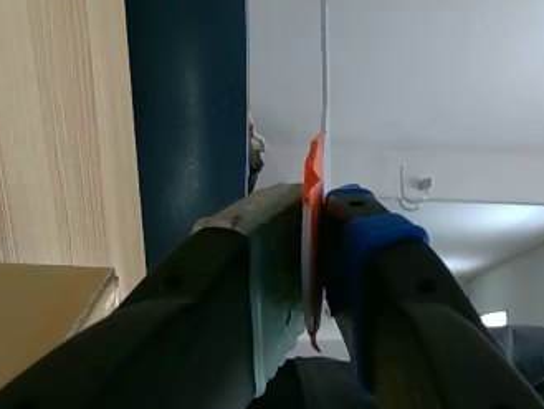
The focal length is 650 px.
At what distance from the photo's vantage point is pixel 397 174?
9.276 ft

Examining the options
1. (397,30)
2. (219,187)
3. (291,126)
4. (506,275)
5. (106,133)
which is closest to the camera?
(106,133)

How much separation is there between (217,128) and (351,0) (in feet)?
4.049

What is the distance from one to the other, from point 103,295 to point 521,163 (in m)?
2.777

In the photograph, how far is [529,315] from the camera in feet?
9.564

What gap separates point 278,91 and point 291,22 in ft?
1.569

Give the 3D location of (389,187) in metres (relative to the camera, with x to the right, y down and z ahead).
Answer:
(0.521, -0.073, 2.833)

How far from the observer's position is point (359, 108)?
2431 millimetres

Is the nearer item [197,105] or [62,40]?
[62,40]

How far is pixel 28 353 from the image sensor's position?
0.182 m

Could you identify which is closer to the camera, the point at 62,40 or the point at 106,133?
the point at 62,40

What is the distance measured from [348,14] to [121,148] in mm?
1405

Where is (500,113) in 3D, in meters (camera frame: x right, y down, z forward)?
(0.853, -0.342, 2.330)

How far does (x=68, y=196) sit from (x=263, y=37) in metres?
1.626

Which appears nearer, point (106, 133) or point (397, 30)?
point (106, 133)

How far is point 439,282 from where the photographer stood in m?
0.088

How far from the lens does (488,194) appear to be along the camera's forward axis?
2.736 metres

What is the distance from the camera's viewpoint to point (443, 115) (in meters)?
2.406

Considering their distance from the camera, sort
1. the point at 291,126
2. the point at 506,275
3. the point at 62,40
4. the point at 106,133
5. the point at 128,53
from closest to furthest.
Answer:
the point at 62,40 < the point at 106,133 < the point at 128,53 < the point at 291,126 < the point at 506,275

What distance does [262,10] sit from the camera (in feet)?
6.029

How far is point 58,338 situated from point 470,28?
5.958 ft

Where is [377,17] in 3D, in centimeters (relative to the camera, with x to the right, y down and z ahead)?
(29.9, -53.1, 180.6)

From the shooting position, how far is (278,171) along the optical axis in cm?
284.0
